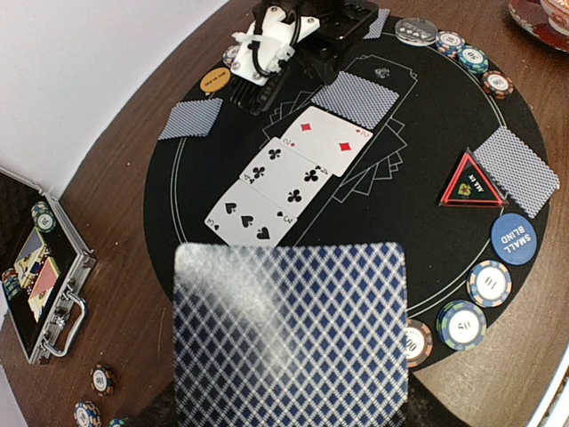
camera to the spot at pixel column 219, row 14 distance pls
Round it. roughly 49 centimetres
camera to the spot at pixel column 383, row 70 distance pls
Round it. roughly 32 centimetres
camera to the spot at pixel column 428, row 17 distance pls
Round it. roughly 34 centimetres
camera to the spot at pixel column 72, row 394 distance pls
Round it. roughly 29 centimetres
camera to the spot at pixel column 261, row 382 distance pls
Round it. roughly 7 centimetres
camera to the spot at pixel column 178, row 77 distance pls
Round it. roughly 43 centimetres
From the camera, how far is the spot at pixel column 255, row 132? Round it. roughly 34 centimetres
Taking depth into account, what's the distance between the spot at pixel column 255, row 132 and the spot at pixel column 219, row 14? Round it. roughly 36 centimetres
